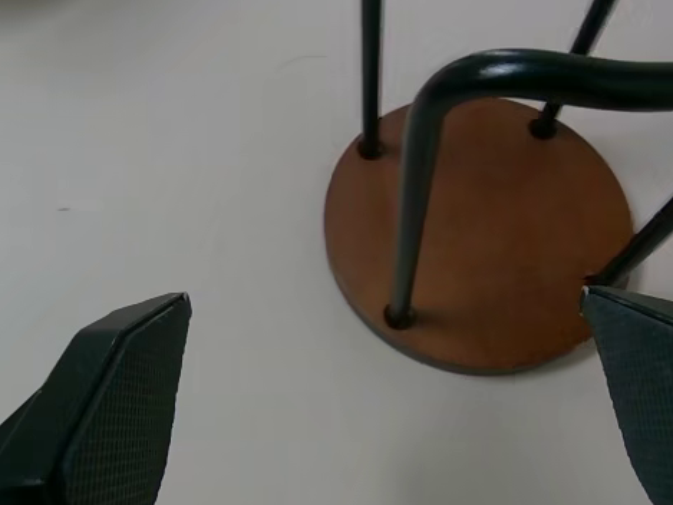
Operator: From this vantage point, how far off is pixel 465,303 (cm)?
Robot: 18.2 cm
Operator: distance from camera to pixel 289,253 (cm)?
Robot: 19.7 cm
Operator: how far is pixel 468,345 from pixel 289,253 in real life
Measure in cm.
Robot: 6.7 cm
